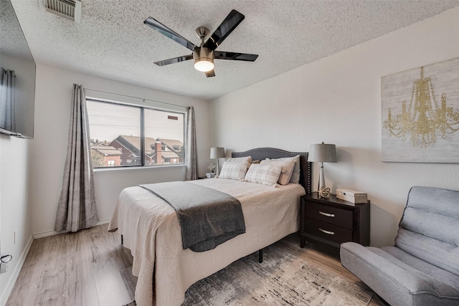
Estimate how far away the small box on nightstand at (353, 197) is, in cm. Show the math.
Endpoints: (336, 193), (367, 199)
True size ≈ 36.3 cm
Size in the image = √((367 - 336)² + (199 - 193)²) = 32 px
Focal length ≈ 180 px
Depth = focal length · true size / size in the image = 180 · 36.3 / 32 = 204.2 cm
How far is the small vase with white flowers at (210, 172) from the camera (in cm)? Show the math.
Endpoints: (212, 163), (209, 178)
True size ≈ 38.0 cm
Size in the image = √((212 - 209)² + (178 - 163)²) = 15 px
Depth = focal length · true size / size in the image = 180 · 38.0 / 15 = 456.0 cm
